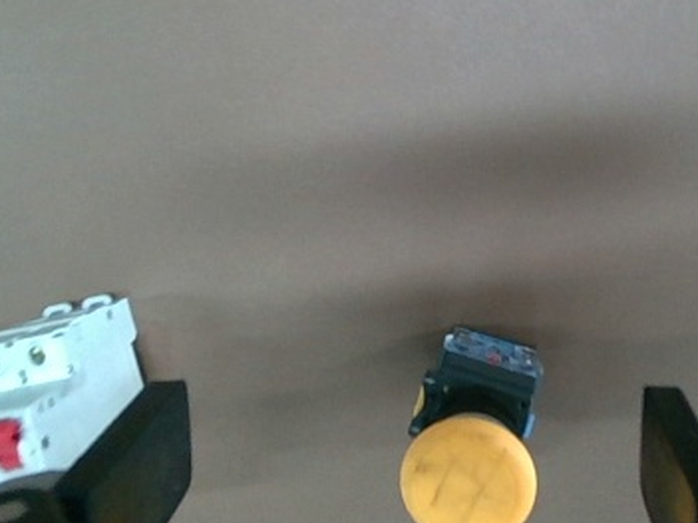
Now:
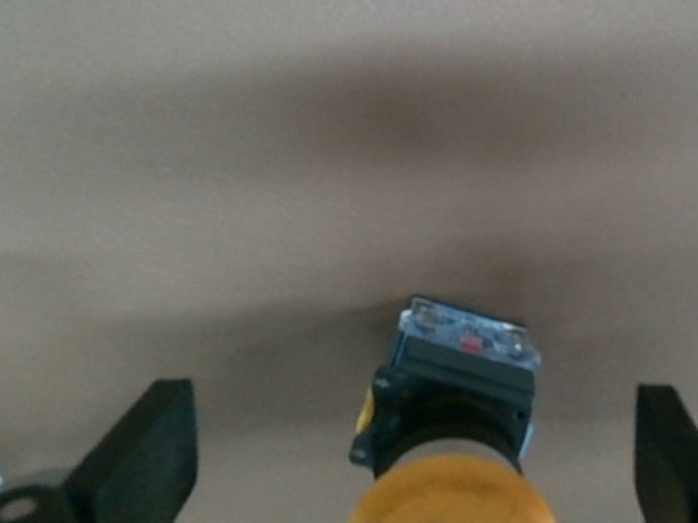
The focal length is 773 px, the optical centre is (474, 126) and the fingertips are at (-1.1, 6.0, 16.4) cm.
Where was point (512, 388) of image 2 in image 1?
[521, 388]
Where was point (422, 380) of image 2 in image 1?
[458, 380]
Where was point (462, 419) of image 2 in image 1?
[482, 404]
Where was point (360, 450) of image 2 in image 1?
[415, 427]
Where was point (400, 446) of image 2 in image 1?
[438, 419]
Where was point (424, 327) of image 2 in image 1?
[461, 346]
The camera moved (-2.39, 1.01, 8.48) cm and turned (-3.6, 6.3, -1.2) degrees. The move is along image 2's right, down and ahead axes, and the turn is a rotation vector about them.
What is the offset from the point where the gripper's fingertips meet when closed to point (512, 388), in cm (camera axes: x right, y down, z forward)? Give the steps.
Same point in image 1: (521, 388)
Lens distortion: small
With the camera's turn undone = (521, 388) rotated by (3.6, -6.3, 1.2) degrees = (431, 335)
Disparity in x = 431 − 512 = -81 px
Pixels from centre = 431 − 474 = -43 px
Depth = (focal length × move right − pixels from centre × move ahead) / disparity = (773 × (-2.39) − (-43) × 8.48) / (-81) = (-1847.47 − (-364.64)) / (-81) = -1482.83 / (-81) = 18.3 cm
Right of the camera = (x − centre x) × depth / focal length = (512 − 474) × 18.3 / 773 = 0.9 cm
Down from the camera = (y − centre y) × depth / focal length = (388 − 126) × 18.3 / 773 = 6.2 cm
Offset = (right, down, depth) − fingertips = (0.9, 6.2, 18.3) − (-1.1, 6.0, 16.4) = (2.0, 0.2, 1.9) cm
If I closed now, would that point be between the fingertips? no
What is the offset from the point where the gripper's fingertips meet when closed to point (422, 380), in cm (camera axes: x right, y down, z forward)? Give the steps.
Same point in image 1: (458, 380)
Lens distortion: small
With the camera's turn undone = (458, 380) rotated by (3.6, -6.3, 1.2) degrees = (369, 328)
Disparity in x = 369 − 422 = -53 px
Pixels from centre = 369 − 474 = -105 px
Depth = (focal length × move right − pixels from centre × move ahead) / disparity = (773 × (-2.39) − (-105) × 8.48) / (-53) = (-1847.47 − (-890.4)) / (-53) = -957.07 / (-53) = 18.1 cm
Right of the camera = (x − centre x) × depth / focal length = (422 − 474) × 18.1 / 773 = -1.2 cm
Down from the camera = (y − centre y) × depth / focal length = (380 − 126) × 18.1 / 773 = 5.9 cm
Offset = (right, down, depth) − fingertips = (-1.2, 5.9, 18.1) − (-1.1, 6.0, 16.4) = (-0.1, -0.1, 1.7) cm
If I closed now, would that point be between the fingertips? no
